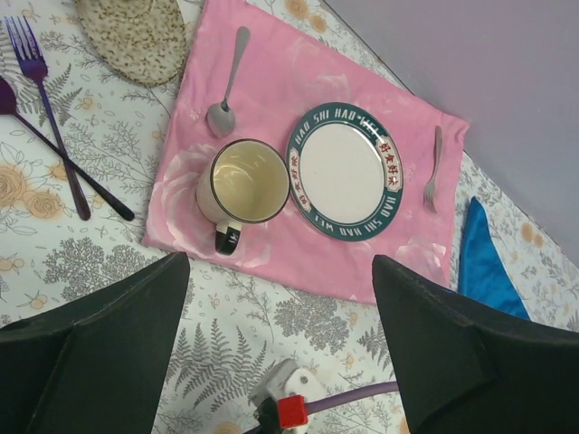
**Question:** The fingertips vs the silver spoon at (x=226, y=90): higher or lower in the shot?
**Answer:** lower

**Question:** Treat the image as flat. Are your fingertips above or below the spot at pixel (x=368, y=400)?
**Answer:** above

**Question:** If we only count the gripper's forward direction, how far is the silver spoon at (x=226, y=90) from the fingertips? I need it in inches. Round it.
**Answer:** 13 inches

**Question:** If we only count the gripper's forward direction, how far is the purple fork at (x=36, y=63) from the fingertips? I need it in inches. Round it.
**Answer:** 11 inches

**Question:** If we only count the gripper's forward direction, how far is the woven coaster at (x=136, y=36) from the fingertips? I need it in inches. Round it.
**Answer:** 14 inches

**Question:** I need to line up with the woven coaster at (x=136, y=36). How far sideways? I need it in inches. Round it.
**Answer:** left: 7 inches

